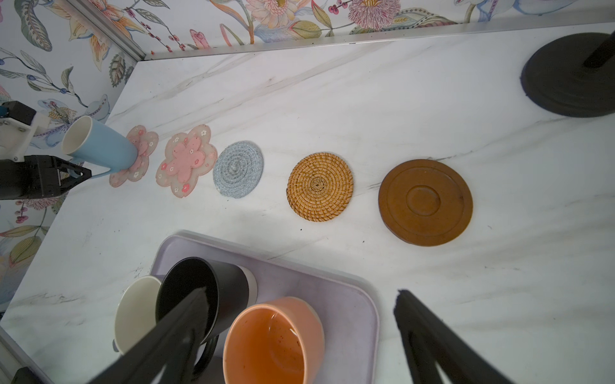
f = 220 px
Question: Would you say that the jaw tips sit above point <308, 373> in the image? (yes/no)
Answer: Yes

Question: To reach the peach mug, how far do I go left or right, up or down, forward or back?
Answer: Left 3.6 centimeters, down 21.5 centimeters, forward 10.0 centimeters

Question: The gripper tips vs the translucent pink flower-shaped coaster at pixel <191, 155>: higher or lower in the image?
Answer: Lower

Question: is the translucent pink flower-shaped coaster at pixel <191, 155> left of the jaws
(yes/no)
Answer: Yes

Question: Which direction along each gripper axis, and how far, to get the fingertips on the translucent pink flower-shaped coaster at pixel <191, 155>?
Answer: Left 23.6 centimeters, down 6.6 centimeters, forward 37.1 centimeters

